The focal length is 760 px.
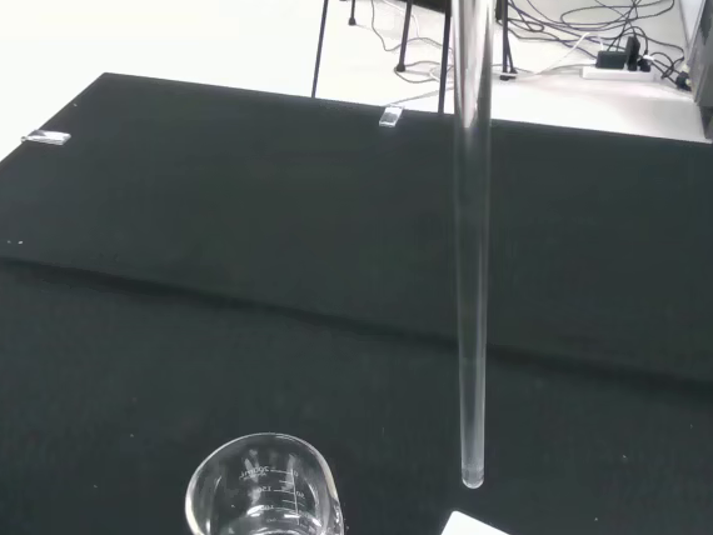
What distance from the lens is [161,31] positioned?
2718 millimetres

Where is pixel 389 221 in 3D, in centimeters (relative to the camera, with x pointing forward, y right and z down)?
(66.4, 2.9, -4.0)

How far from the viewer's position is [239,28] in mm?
2745

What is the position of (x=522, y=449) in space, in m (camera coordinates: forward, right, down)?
(0.479, 0.104, 0.115)

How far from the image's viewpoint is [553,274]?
608 mm

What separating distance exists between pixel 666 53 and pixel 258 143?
2.277 metres

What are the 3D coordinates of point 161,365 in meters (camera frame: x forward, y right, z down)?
(0.537, -0.136, 0.069)

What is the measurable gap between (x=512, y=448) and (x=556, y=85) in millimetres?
2213

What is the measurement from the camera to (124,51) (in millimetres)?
2595

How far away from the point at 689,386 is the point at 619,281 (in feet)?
0.359

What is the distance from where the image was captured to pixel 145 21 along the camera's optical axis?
278.4 centimetres

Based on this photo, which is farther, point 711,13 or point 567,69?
point 567,69

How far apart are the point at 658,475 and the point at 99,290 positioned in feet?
1.379

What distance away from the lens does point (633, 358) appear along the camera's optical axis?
0.537m

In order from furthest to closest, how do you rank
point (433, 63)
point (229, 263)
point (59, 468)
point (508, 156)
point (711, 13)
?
point (433, 63), point (711, 13), point (508, 156), point (229, 263), point (59, 468)

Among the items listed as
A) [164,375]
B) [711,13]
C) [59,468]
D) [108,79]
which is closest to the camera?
[59,468]

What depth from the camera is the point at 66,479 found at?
468 millimetres

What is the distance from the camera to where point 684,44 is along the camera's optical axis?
8.771 ft

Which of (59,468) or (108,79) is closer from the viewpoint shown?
(59,468)

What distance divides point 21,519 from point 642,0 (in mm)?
3058

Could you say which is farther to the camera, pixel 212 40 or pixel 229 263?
pixel 212 40

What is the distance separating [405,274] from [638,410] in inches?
7.94

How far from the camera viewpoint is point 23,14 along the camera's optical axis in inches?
111.55
